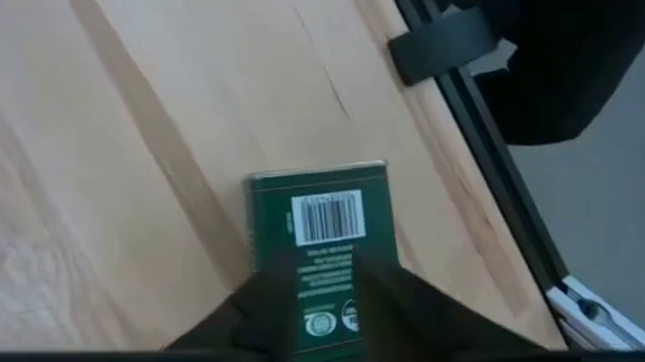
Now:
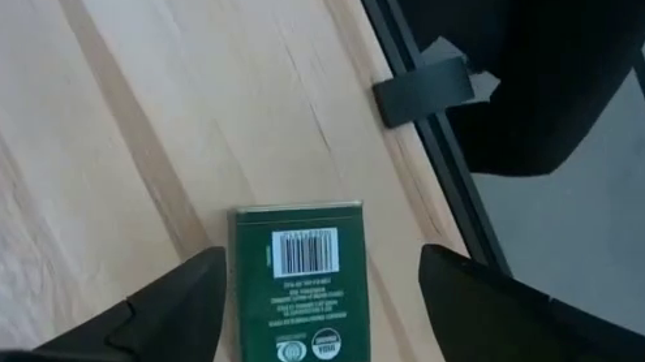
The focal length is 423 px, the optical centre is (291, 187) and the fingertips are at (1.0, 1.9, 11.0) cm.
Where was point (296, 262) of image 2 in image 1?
[319, 228]
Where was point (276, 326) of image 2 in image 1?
[303, 297]
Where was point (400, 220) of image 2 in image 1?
[427, 182]
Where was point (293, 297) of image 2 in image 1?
[319, 266]
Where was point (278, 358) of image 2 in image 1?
[306, 331]
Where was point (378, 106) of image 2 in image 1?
[394, 62]
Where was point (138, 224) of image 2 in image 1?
[151, 201]
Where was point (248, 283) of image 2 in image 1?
[270, 252]
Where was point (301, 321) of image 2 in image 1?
[329, 291]
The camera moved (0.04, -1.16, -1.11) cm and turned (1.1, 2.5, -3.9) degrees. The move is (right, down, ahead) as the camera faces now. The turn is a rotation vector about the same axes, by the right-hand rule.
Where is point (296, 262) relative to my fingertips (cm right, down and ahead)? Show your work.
Match in image 1: (319, 228)
Lens distortion: small
Corrected for the turn = (319, 228) rotated by (-1.1, -2.5, 3.9) degrees = (297, 237)
Parallax in y = 237 - 262 = -25 px
Pixels from centre = 237 - 187 = 50 px
Depth = (focal length × move down - pixels from centre × move ahead) / parallax = (423 × (-1.16) - 50 × (-1.11)) / (-25) = (-490.68 - (-55.5)) / (-25) = -435.18 / (-25) = 17.4 cm
Right of the camera = (x - centre x) × depth / focal length = (296 - 291) × 17.4 / 423 = 0.2 cm
Down from the camera = (y - centre y) × depth / focal length = (262 - 187) × 17.4 / 423 = 3.1 cm
From the fingertips = (right, down, depth) - fingertips = (0.2, 3.1, 17.4) - (1.0, 1.9, 11.0) = (-0.8, 1.2, 6.4) cm
Would closing now pinch that exact spot? no
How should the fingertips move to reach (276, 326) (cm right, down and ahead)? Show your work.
Match in image 1: (303, 297)
Lens distortion: small
Corrected for the turn = (303, 297) rotated by (-1.1, -2.5, 3.9) degrees = (277, 306)
Parallax in y = 306 - 326 = -20 px
Pixels from centre = 306 - 187 = 119 px
Depth = (focal length × move down - pixels from centre × move ahead) / parallax = (423 × (-1.16) - 119 × (-1.11)) / (-20) = (-490.68 - (-132.09)) / (-20) = -358.59 / (-20) = 17.9 cm
Right of the camera = (x - centre x) × depth / focal length = (276 - 291) × 17.9 / 423 = -0.6 cm
Down from the camera = (y - centre y) × depth / focal length = (326 - 187) × 17.9 / 423 = 5.9 cm
From the fingertips = (right, down, depth) - fingertips = (-0.6, 5.9, 17.9) - (1.0, 1.9, 11.0) = (-1.6, 4.0, 6.9) cm
Would closing now pinch that exact spot? no
